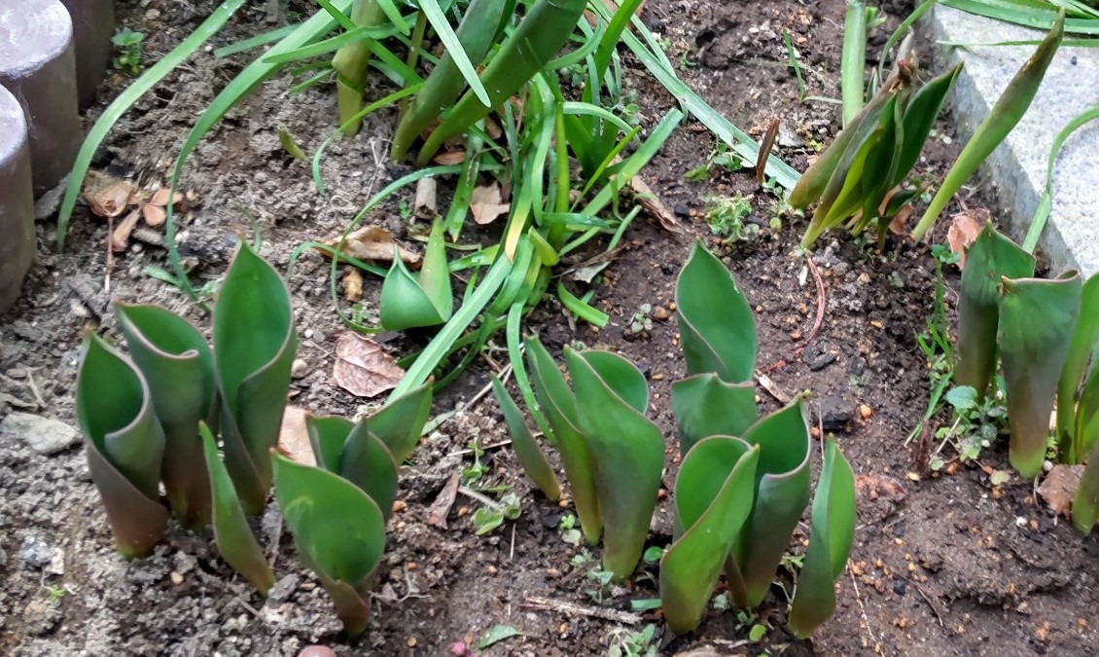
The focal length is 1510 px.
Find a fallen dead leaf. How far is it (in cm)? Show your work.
Position in the image: (372, 246)
Edges: (321, 242), (419, 255)
Span in pixels = √((419 − 321)² + (255 − 242)²) = 99 px
True span ≈ 5.0 cm
Distance from the camera = focal length × true span / span in pixels = 1510 × 5.0 / 99 = 76.3 cm
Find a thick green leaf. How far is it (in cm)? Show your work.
Position in the image: (253, 370)
Edges: (251, 246), (251, 513)
Span in pixels = 513 − 246 = 267 px
True span ≈ 10.2 cm
Distance from the camera = focal length × true span / span in pixels = 1510 × 10.2 / 267 = 57.7 cm
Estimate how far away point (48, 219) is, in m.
0.737
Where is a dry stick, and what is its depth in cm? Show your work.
Position in the image: (582, 609)
Edges: (523, 601), (641, 620)
Span in pixels = √((641 − 523)² + (620 − 601)²) = 120 px
True span ≈ 5.0 cm
Distance from the camera = focal length × true span / span in pixels = 1510 × 5.0 / 120 = 62.9 cm
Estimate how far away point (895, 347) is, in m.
0.755
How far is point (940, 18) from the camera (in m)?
0.924
